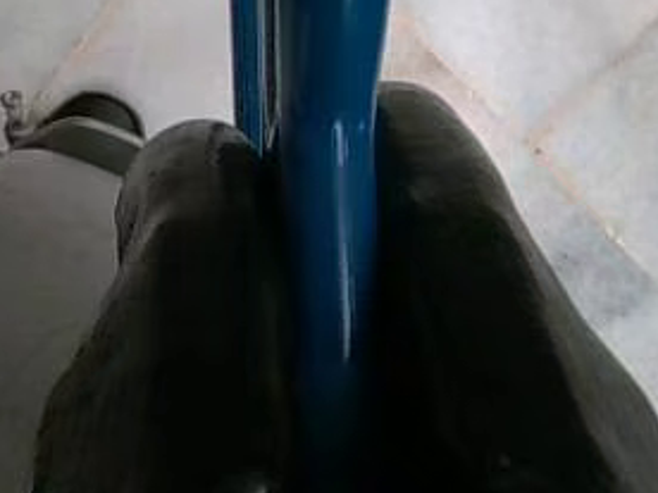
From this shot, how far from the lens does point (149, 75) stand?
578 mm

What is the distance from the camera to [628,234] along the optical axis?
2.220 ft

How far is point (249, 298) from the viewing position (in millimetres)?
63

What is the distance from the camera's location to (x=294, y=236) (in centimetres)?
7.0

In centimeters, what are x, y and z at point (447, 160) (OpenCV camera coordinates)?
(0.9, -0.7, 7.8)

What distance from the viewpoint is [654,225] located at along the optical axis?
26.76 inches

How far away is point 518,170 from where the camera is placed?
650 mm

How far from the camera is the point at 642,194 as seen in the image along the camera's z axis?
2.210 feet

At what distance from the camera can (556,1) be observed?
0.63m

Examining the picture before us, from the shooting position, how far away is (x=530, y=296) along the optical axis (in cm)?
6.6

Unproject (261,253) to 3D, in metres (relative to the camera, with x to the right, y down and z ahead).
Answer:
(-0.005, 0.000, 0.068)

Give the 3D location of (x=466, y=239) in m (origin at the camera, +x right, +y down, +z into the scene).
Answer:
(0.009, -0.001, 0.070)
